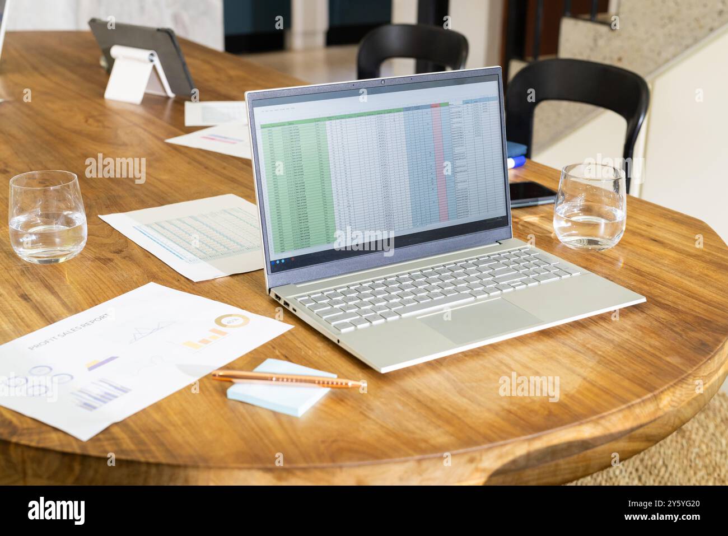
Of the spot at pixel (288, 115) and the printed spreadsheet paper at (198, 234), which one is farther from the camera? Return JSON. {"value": "printed spreadsheet paper at (198, 234)"}
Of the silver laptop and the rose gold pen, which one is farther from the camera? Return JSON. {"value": "silver laptop"}
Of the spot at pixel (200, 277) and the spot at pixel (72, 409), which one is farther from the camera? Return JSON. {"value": "spot at pixel (200, 277)"}
